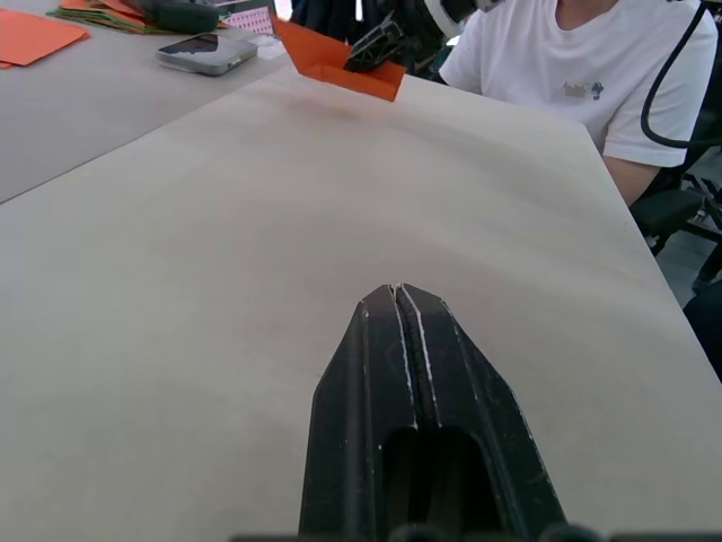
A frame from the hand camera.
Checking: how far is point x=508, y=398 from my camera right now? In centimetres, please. 6.3 centimetres.
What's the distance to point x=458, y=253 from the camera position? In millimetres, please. 258 millimetres.
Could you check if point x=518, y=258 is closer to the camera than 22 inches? Yes.
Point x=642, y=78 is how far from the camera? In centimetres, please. 75.0 centimetres.
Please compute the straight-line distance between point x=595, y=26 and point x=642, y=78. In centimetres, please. 12.1 centimetres.
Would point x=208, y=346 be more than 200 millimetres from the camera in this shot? No.
